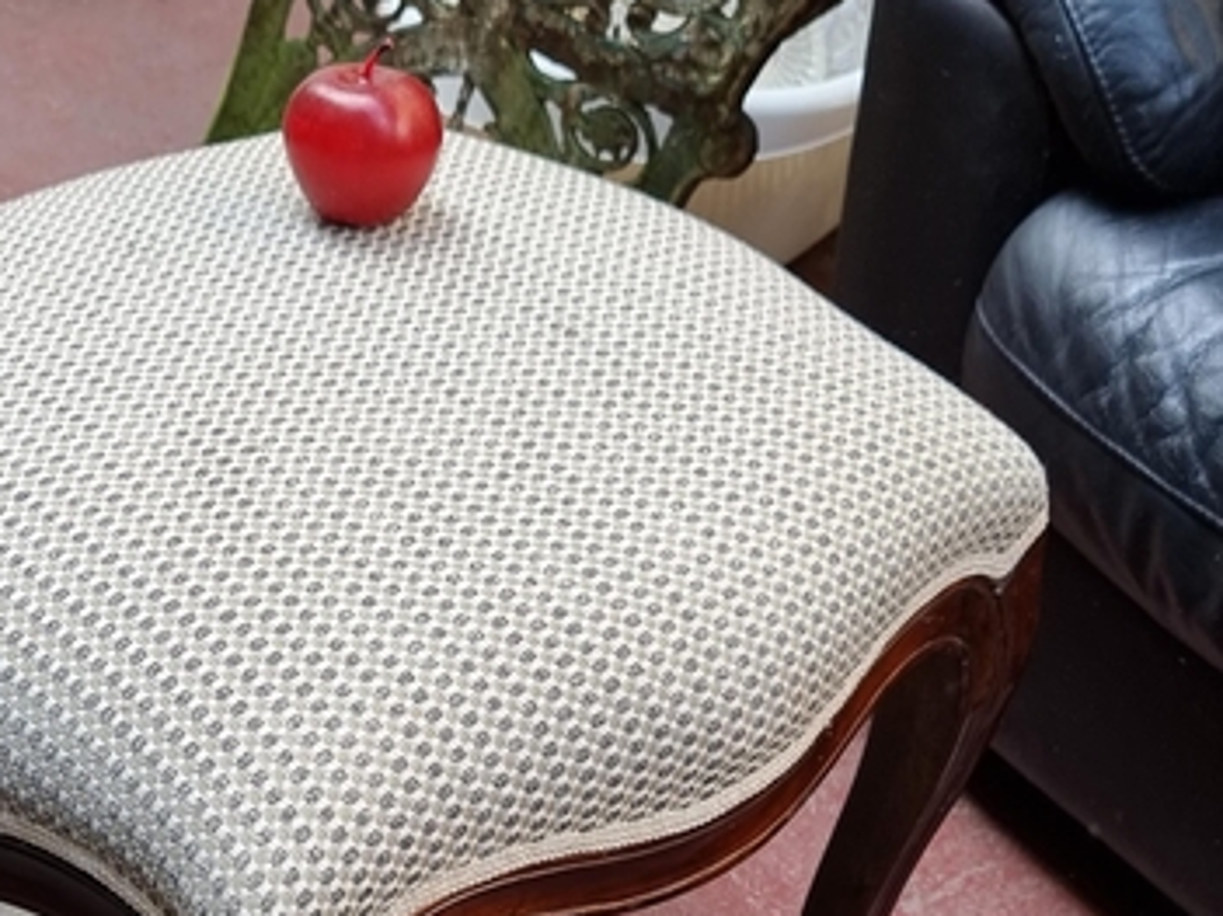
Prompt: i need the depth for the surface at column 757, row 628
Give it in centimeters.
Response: 144.7

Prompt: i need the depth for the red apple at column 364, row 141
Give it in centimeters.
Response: 154.9

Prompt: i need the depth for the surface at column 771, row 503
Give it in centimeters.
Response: 147.5

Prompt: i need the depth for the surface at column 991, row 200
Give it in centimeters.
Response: 198.8

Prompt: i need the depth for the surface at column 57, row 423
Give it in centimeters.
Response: 146.7

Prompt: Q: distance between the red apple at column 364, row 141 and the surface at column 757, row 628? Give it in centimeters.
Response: 30.4

